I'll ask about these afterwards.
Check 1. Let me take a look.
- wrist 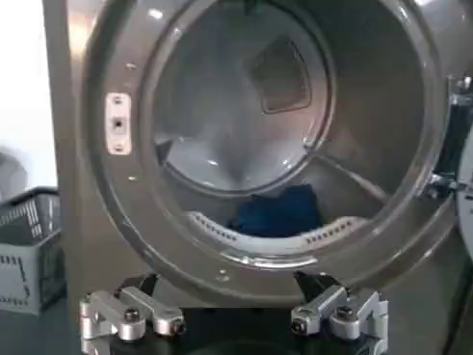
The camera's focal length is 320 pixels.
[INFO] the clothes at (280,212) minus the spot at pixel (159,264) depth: 55 mm
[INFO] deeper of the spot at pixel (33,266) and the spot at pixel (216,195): the spot at pixel (216,195)
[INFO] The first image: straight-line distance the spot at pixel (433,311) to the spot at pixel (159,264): 61 mm
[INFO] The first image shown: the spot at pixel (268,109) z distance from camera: 140 mm
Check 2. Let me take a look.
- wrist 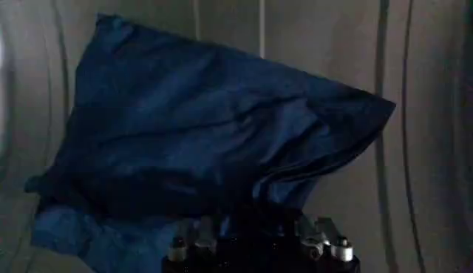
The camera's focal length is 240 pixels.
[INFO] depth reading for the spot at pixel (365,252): 250 mm
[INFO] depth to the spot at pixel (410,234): 248 mm
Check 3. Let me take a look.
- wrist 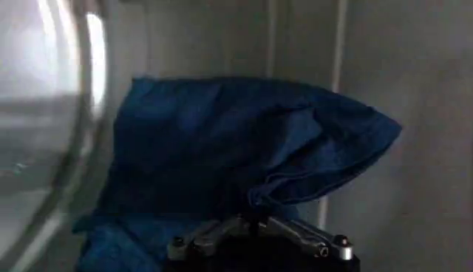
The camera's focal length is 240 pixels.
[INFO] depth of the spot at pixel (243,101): 212 mm
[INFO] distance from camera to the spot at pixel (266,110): 210 mm
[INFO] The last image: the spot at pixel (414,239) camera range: 247 mm
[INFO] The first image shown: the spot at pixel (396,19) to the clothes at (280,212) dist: 72 mm
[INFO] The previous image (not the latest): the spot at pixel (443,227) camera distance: 244 mm
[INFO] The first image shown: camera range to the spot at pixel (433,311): 74 mm
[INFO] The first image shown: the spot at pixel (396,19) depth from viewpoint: 57 mm
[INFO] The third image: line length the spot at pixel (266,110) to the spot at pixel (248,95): 21 mm
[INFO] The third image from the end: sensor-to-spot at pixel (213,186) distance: 141 mm
